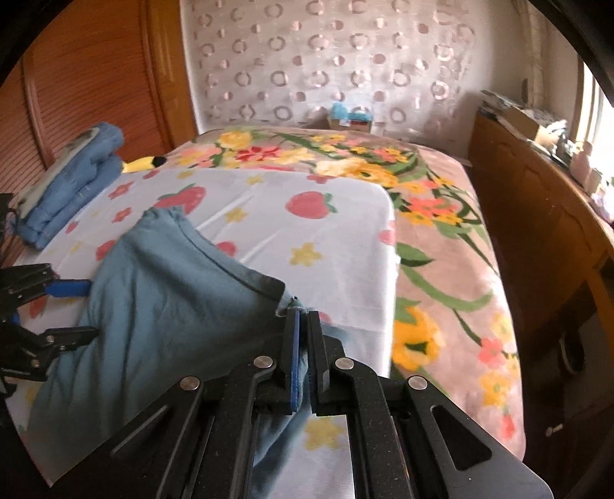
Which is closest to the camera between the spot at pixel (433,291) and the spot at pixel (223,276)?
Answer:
the spot at pixel (223,276)
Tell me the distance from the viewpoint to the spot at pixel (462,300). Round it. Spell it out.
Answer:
forty-four centimetres
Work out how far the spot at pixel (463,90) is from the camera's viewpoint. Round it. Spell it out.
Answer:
one hundred eleven centimetres
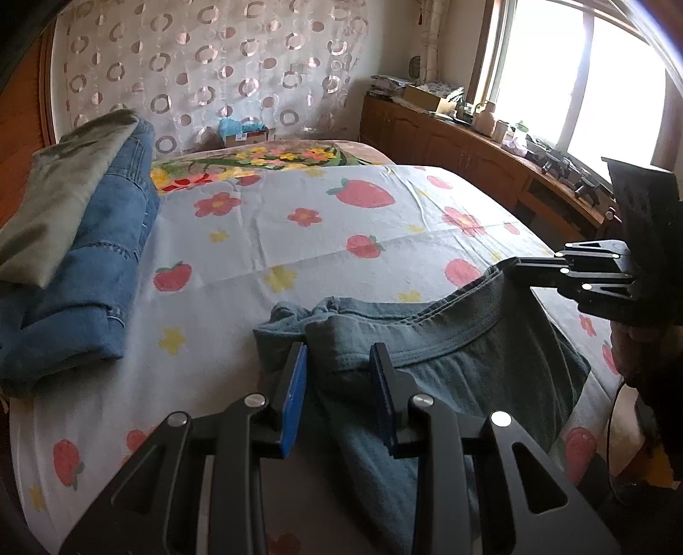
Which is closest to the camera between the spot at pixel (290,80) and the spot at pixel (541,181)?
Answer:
the spot at pixel (541,181)
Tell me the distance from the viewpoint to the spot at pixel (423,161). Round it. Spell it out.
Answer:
one hundred fifty-five centimetres
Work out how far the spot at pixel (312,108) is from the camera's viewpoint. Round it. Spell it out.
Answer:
one hundred sixty-six centimetres
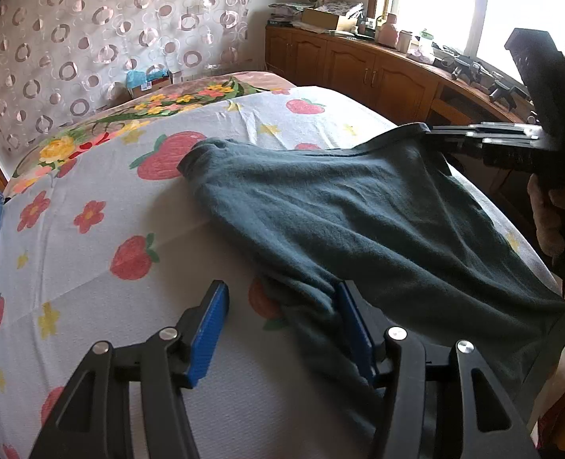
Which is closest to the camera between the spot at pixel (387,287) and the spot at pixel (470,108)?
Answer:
the spot at pixel (387,287)
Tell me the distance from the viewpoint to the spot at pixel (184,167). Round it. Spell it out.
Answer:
sixteen centimetres
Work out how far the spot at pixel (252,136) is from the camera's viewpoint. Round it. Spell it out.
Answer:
twenty-three centimetres
